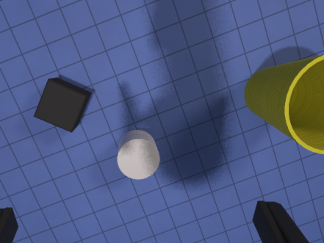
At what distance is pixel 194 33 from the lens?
0.33 metres

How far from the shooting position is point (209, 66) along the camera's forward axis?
33.8 cm

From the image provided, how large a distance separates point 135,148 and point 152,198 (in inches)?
3.52

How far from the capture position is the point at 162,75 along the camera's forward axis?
1.095 ft

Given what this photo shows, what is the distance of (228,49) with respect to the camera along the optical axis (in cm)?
33.7

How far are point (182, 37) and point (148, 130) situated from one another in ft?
0.36

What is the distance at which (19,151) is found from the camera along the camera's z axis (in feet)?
1.08

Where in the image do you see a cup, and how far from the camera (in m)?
[317, 101], 0.311 m

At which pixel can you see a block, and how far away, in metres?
(61, 104), 0.287 metres

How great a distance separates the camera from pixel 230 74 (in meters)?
0.34

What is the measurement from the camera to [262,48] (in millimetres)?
341

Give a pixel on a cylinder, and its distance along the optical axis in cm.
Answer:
[137,155], 30.1 cm

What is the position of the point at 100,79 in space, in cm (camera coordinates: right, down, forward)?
(-6.8, -4.6, 32.7)

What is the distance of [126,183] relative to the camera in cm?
35.2

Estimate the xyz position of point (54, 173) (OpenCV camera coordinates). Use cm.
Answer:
(-12.6, 6.1, 34.0)
